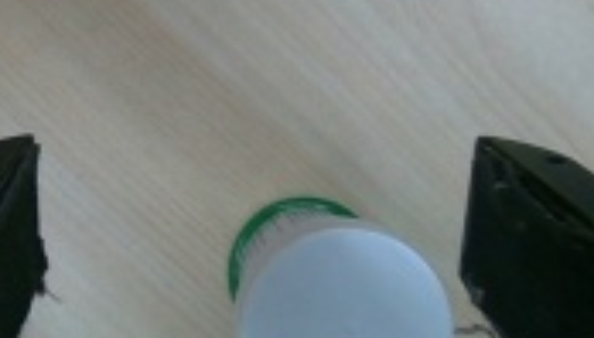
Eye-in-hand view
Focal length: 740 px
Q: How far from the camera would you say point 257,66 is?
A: It's 192 millimetres away.
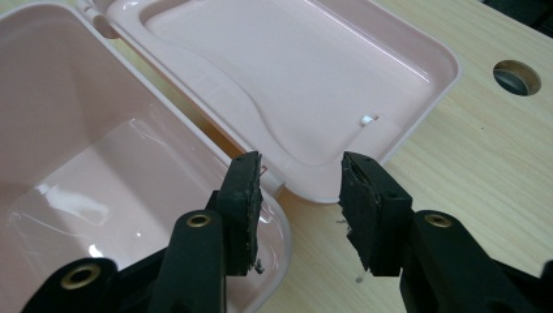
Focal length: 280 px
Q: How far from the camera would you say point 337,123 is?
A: It's 182 millimetres away.
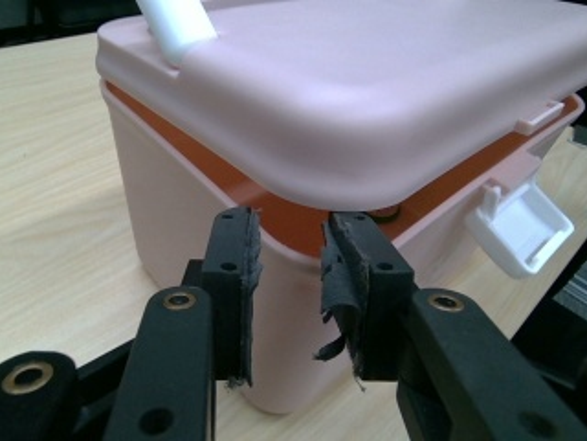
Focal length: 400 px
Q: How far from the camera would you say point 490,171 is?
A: It's 165 millimetres away.
